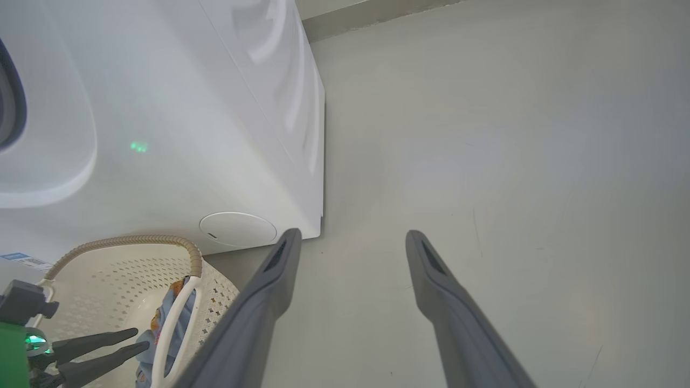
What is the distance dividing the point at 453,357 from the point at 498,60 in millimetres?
690

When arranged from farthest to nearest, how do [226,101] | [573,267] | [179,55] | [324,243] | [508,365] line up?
[324,243] > [573,267] > [226,101] > [179,55] > [508,365]

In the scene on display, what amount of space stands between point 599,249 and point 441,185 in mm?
211

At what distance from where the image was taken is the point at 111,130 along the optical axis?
0.773 feet

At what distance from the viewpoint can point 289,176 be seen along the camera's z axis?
333mm

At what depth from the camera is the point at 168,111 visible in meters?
0.223

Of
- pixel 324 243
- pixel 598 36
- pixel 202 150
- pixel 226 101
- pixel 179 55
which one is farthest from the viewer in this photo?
pixel 598 36

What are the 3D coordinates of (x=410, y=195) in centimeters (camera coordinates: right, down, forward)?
(10.7, 0.6, 43.7)

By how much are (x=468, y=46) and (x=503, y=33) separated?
9.2 cm

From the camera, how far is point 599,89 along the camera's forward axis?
462 millimetres

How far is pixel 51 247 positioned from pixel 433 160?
645 mm

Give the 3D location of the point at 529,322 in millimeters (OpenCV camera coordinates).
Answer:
(208, 147, 298)

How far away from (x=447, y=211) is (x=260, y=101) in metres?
0.299

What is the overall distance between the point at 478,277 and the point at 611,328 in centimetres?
13.8

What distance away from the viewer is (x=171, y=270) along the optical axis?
0.407 m

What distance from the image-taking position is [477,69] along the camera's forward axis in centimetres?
58.3

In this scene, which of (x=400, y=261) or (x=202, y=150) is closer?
(x=202, y=150)

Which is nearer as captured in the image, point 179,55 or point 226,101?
point 179,55

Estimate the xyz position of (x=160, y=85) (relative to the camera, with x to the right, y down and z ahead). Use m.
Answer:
(-0.142, -0.083, 0.204)

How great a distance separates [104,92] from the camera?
20.6 centimetres

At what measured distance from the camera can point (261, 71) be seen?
0.976ft

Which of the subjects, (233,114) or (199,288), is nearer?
(233,114)

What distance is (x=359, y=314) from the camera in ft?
1.154
